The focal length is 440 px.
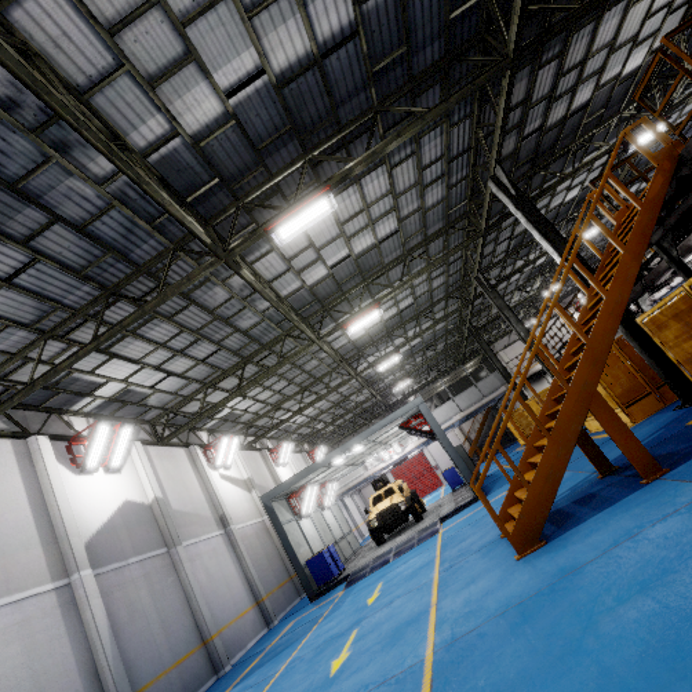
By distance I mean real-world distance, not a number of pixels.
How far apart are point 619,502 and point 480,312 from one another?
25554 mm

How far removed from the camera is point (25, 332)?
403 inches

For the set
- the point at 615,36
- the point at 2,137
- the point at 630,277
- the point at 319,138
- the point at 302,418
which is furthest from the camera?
the point at 302,418

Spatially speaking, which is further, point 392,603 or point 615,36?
point 615,36

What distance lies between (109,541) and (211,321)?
6.96 meters

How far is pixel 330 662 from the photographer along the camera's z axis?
7758mm

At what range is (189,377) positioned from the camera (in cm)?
1649

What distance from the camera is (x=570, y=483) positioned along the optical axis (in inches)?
405

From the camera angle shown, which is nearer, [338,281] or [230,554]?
[338,281]

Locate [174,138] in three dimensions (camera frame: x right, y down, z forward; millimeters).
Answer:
(-3175, -3825, 8095)

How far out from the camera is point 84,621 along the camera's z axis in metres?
10.3

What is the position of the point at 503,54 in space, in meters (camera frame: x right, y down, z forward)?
(3.39, -6.29, 9.63)

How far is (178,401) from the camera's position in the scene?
1774 centimetres

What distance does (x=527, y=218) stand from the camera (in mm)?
12746

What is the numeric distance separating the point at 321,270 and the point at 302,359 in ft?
22.7

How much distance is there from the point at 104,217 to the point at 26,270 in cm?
195

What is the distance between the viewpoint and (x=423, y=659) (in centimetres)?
547

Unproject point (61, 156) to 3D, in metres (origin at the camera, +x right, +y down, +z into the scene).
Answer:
(-4.77, -3.17, 7.30)

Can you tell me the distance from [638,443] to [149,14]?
988 cm

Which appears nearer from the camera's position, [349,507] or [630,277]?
[630,277]

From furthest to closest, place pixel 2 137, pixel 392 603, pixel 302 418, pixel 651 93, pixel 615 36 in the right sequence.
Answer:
1. pixel 302 418
2. pixel 651 93
3. pixel 615 36
4. pixel 392 603
5. pixel 2 137

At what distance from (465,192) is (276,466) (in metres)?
19.9

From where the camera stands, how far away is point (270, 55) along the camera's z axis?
25.8 feet
